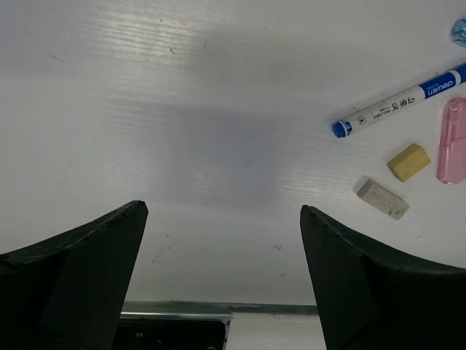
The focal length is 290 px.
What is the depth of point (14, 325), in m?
0.065
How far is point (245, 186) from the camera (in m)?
0.278
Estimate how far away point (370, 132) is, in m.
0.268
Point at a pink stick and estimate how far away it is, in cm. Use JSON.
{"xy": [451, 138], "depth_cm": 26.9}
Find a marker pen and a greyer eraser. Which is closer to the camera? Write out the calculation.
Marker pen: pixel (400, 106), depth ≈ 24.7 cm
Greyer eraser: pixel (382, 199), depth ≈ 28.6 cm
Comparison: 24.7 < 28.6
Answer: marker pen
